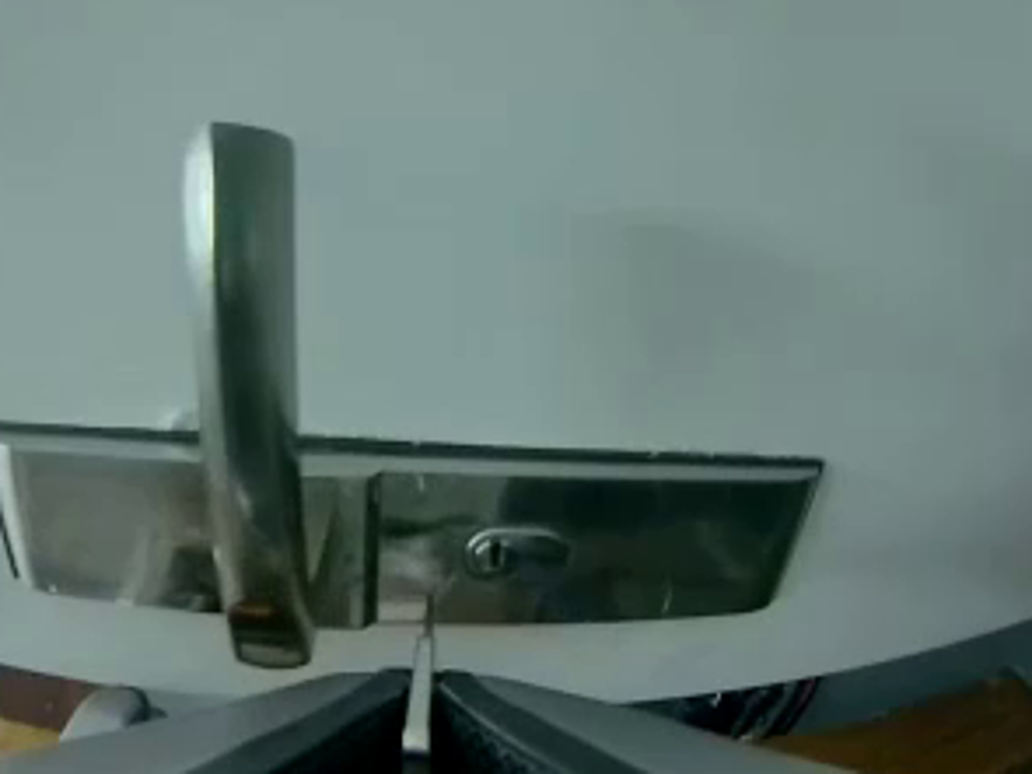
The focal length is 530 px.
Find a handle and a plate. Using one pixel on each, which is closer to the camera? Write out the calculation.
Handle: at (246, 372), depth ≈ 10.2 cm
Plate: at (680, 534), depth ≈ 19.7 cm
Depths: 10.2 < 19.7
Closer: handle
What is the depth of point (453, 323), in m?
0.168
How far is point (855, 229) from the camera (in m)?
0.170
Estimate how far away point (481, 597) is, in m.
0.197
